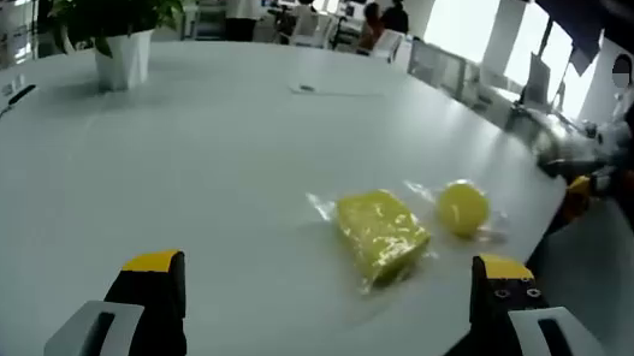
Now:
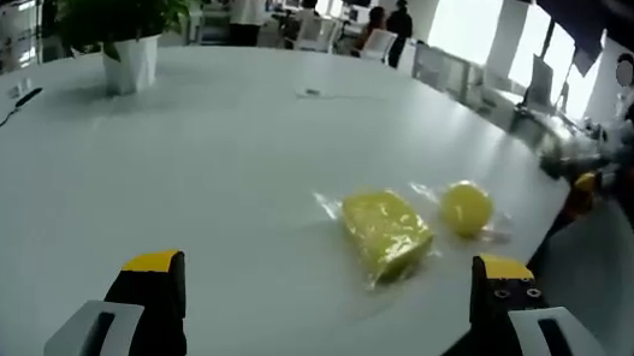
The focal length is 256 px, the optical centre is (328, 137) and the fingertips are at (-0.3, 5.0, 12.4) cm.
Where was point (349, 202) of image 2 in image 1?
[343, 203]
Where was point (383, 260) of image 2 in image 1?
[377, 264]
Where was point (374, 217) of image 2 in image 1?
[369, 218]
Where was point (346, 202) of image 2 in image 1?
[340, 203]
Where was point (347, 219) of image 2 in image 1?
[340, 220]
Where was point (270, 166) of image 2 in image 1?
[263, 165]
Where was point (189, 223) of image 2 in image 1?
[181, 223]
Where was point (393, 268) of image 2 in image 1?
[389, 271]
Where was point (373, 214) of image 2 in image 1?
[368, 215]
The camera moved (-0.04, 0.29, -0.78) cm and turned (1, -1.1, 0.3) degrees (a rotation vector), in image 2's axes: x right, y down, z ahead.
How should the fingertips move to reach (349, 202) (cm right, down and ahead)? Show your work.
In image 1: (343, 203)
Lens distortion: small
With the camera's turn undone = (343, 203) rotated by (-1, 1.1, -0.3) degrees = (348, 208)
Shift in y = 208 - 202 = 6 px, too small to triangulate
Estimated depth ≈ 26.2 cm
Right of the camera ≈ 2.2 cm
Down from the camera ≈ 6.8 cm
Offset = (right, down, depth) - fingertips = (2.2, 6.8, 26.2) - (-0.3, 5.0, 12.4) = (2.5, 1.8, 13.8) cm
Is that point where the fingertips would close? no
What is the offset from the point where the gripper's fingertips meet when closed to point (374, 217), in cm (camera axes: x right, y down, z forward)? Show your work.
In image 1: (369, 218)
Lens distortion: small
With the camera's turn undone = (369, 218) rotated by (-1, 1.1, -0.3) degrees = (375, 223)
Shift in y = 223 - 217 = 6 px, too small to triangulate
Estimated depth ≈ 24.6 cm
Right of the camera ≈ 4.6 cm
Down from the camera ≈ 8.0 cm
Offset = (right, down, depth) - fingertips = (4.6, 8.0, 24.6) - (-0.3, 5.0, 12.4) = (4.9, 3.0, 12.2) cm
Is that point where the fingertips would close? no
